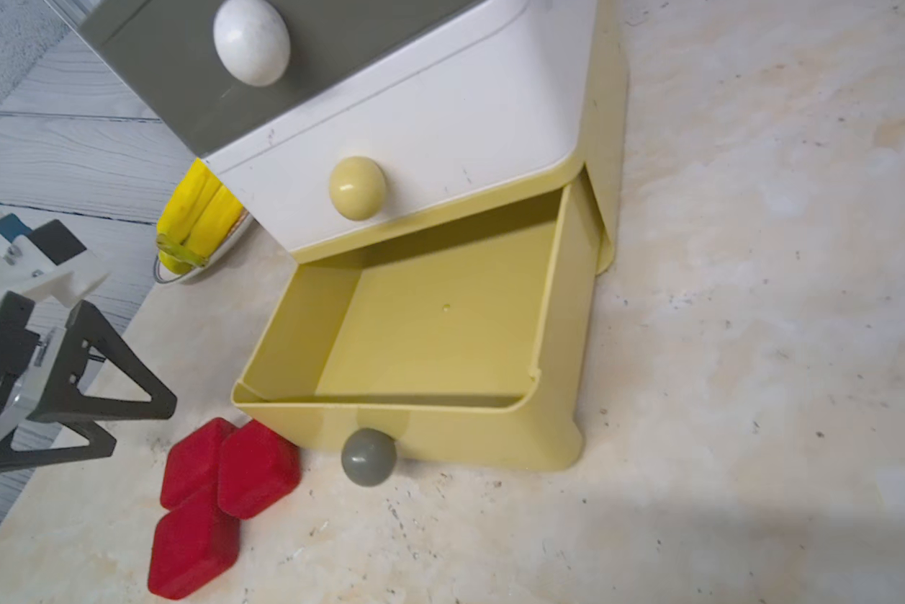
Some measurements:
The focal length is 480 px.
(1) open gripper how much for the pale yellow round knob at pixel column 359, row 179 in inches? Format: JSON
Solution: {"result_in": 1.1}
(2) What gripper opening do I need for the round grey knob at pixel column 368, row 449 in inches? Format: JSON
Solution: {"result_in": 1.0}
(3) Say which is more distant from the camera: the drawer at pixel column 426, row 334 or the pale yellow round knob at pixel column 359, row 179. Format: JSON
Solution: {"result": "drawer"}
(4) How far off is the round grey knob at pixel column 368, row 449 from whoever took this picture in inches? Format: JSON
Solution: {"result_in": 9.4}
